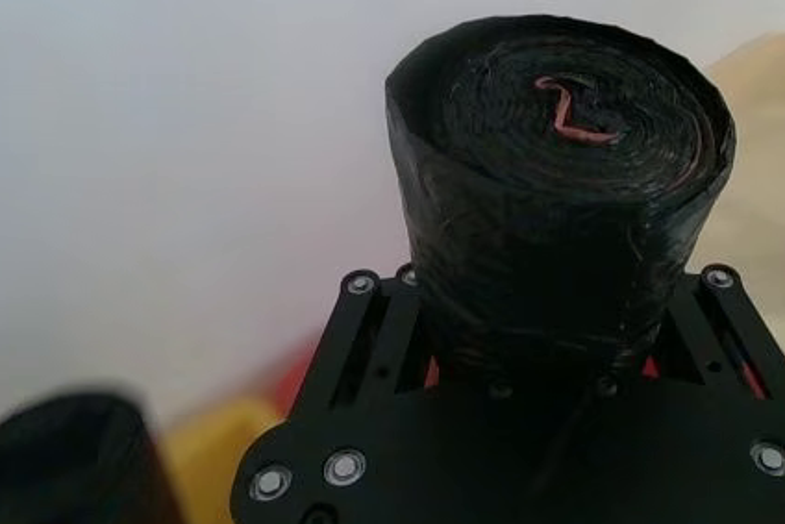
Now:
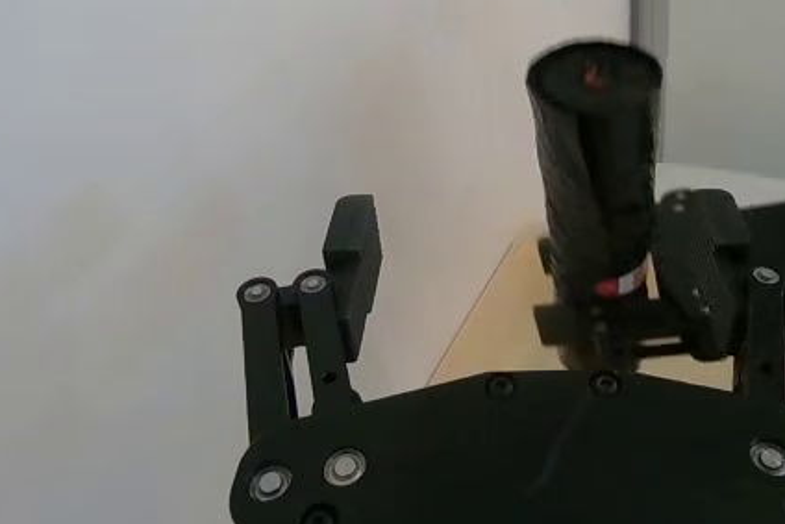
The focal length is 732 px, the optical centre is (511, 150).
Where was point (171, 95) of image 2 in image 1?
out of view
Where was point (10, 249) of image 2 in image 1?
out of view
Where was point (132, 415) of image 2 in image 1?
out of view
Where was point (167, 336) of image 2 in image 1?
out of view
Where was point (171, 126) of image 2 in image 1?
out of view
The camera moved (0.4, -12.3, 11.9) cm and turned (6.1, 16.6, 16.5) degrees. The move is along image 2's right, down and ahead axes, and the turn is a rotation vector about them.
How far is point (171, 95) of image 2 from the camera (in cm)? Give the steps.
Same point in image 1: out of view, so can't triangulate
Depth by eye ≈ 22.1 cm
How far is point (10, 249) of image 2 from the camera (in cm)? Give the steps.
Same point in image 1: out of view, so can't triangulate
Depth by eye ≈ 17.9 cm
